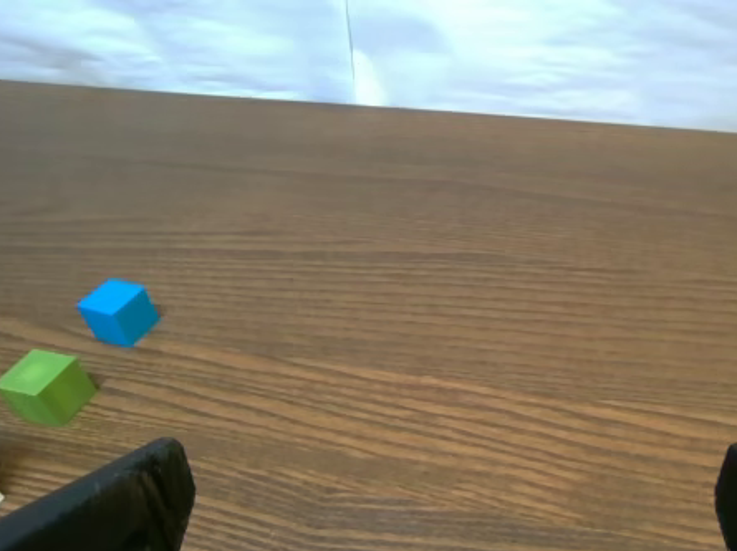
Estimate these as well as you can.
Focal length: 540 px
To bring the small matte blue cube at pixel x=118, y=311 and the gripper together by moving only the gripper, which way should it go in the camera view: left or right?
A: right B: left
B
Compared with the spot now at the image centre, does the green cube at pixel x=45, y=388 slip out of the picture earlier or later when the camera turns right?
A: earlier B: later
A
